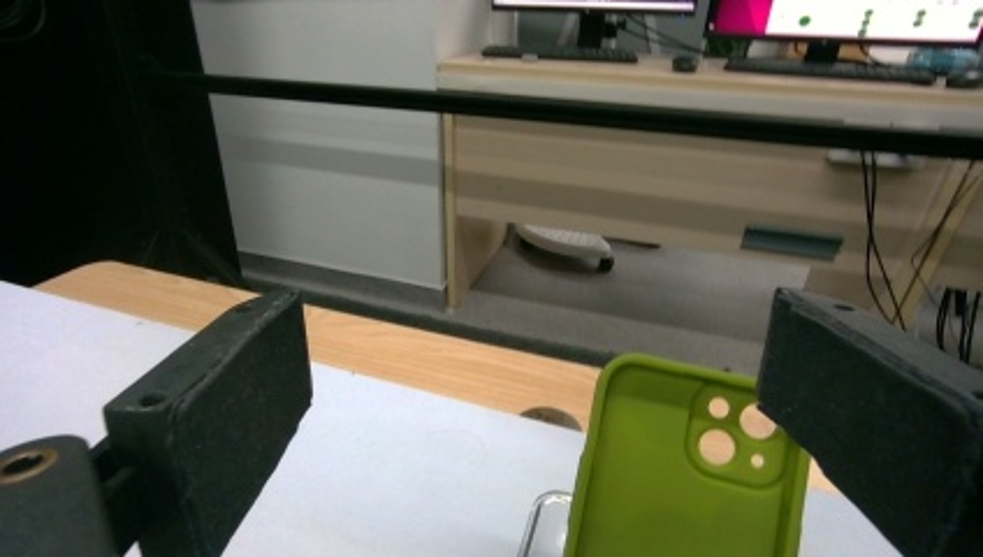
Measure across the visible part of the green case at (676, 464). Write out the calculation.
Actual size ≈ 7.6 cm
Edge pixels: (584, 453), (805, 480)
Apparent size = √((805 - 584)² + (480 - 453)²) = 223 px
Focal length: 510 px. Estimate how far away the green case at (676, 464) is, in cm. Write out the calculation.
Depth = focal length × actual size / apparent size = 510 × 7.6 / 223 = 17.4 cm
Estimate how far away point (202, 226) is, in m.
1.450
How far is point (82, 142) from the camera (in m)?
1.221
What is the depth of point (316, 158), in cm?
151.6
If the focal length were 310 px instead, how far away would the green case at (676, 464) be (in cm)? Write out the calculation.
Depth = focal length × actual size / apparent size = 310 × 7.6 / 223 = 10.6 cm
